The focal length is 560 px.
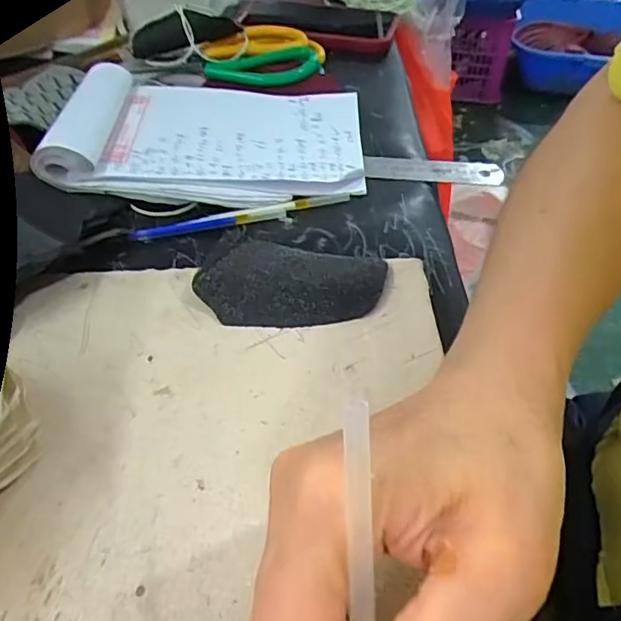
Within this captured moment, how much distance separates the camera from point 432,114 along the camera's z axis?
684mm

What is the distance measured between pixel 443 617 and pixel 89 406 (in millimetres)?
194

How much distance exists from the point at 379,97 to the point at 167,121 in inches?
7.41

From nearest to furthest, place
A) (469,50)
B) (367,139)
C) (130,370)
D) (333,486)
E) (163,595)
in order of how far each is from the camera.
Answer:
(333,486) < (163,595) < (130,370) < (367,139) < (469,50)

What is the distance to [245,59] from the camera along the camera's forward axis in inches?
20.20

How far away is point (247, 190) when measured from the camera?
40.2 centimetres

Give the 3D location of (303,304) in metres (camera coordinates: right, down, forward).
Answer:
(-0.004, -0.003, 0.299)

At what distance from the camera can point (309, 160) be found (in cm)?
43.0

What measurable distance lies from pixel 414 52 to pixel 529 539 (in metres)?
0.648

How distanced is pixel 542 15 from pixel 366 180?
7.221 ft

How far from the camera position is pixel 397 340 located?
0.950ft

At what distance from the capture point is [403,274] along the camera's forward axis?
0.321 metres

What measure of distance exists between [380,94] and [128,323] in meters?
0.326

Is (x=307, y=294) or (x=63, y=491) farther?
(x=307, y=294)

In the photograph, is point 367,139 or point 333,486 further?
point 367,139

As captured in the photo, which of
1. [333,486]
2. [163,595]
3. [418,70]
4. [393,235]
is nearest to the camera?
[333,486]

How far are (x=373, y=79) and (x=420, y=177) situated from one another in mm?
146

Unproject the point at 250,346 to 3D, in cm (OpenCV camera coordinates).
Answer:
(-3.1, 1.9, 28.8)

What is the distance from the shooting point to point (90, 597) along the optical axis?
211 millimetres

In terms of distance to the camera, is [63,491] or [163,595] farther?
[63,491]

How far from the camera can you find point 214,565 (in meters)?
0.218

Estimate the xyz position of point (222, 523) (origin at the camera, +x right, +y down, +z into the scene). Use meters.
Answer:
(-0.036, 0.087, 0.229)

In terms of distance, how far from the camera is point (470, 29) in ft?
6.613
